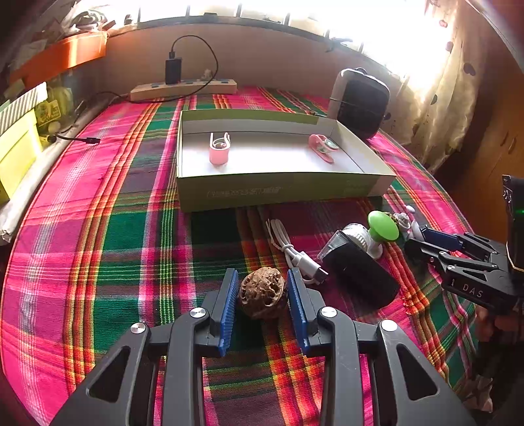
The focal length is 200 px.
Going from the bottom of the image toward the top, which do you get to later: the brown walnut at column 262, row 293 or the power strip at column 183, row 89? the power strip
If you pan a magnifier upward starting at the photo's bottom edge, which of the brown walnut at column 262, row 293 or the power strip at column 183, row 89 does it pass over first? the brown walnut
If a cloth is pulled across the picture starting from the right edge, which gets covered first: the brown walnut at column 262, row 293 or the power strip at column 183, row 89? the brown walnut
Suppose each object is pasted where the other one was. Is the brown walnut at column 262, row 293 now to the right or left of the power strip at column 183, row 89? left
